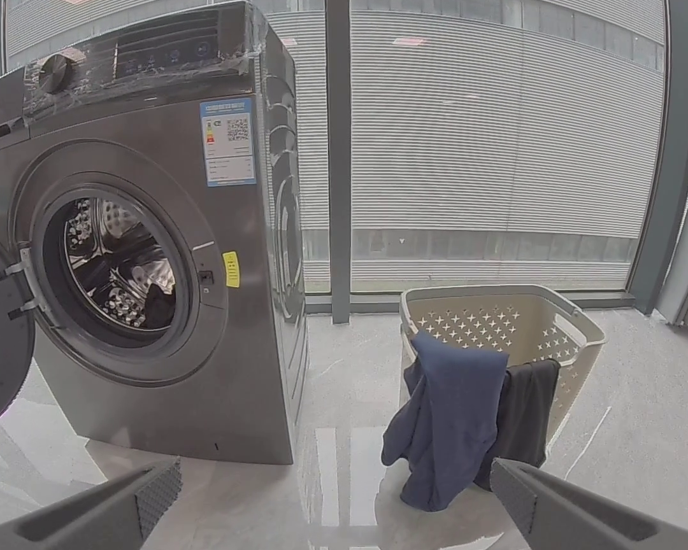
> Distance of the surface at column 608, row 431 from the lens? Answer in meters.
0.70 meters.
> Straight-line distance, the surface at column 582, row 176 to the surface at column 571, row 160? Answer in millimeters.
97 millimeters.
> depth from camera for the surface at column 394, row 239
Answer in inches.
51 inches.
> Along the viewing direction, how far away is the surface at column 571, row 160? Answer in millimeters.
1169 millimeters.
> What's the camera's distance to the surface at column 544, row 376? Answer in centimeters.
49 centimeters.
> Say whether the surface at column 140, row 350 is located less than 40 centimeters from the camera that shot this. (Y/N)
N.
